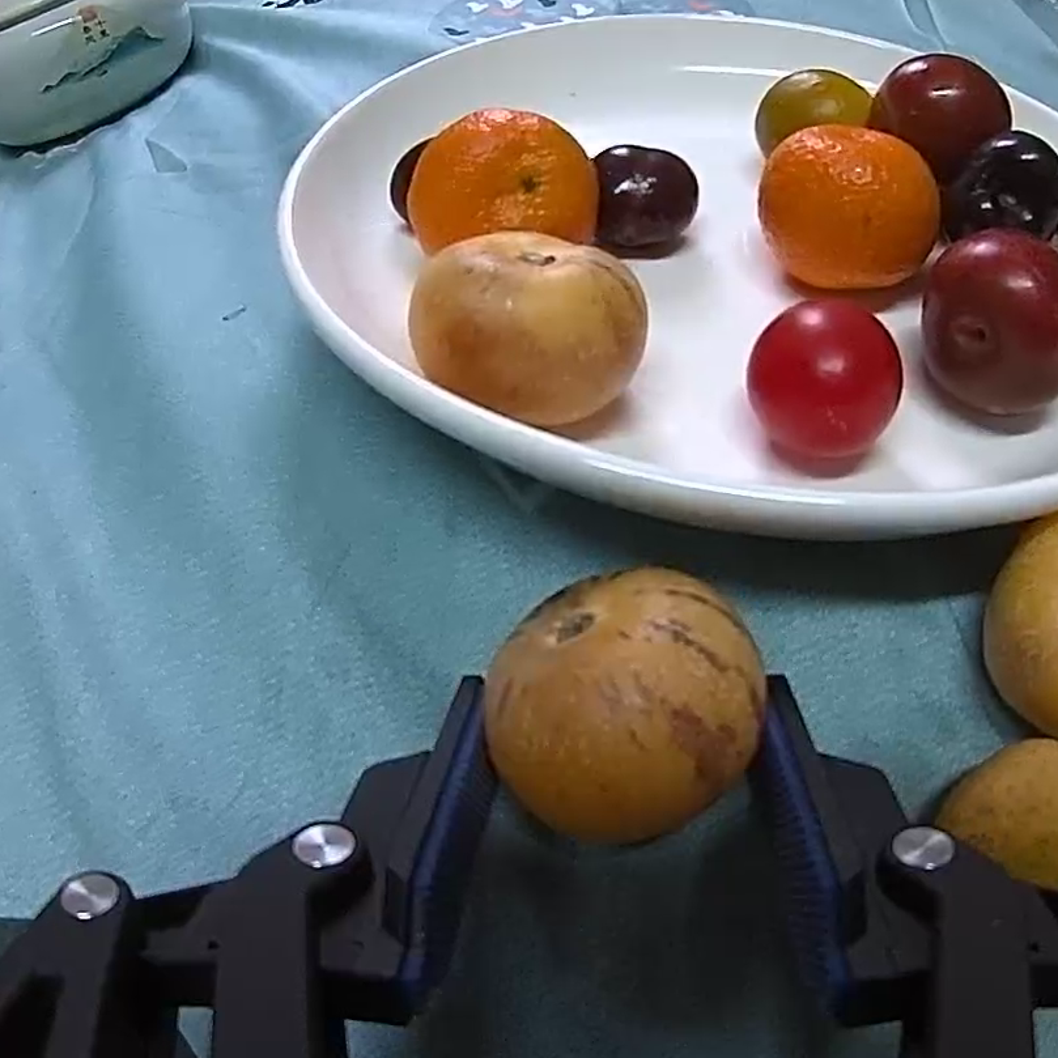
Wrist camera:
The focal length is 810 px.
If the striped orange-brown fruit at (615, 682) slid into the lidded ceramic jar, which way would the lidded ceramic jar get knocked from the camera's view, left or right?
left
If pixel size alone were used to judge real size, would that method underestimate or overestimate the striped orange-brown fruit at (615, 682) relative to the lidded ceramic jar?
overestimate
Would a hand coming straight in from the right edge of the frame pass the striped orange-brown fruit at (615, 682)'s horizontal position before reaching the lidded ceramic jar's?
yes
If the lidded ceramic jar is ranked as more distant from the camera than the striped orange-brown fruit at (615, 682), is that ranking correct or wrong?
correct
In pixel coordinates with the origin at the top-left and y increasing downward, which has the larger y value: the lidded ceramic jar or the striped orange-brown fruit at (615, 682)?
the striped orange-brown fruit
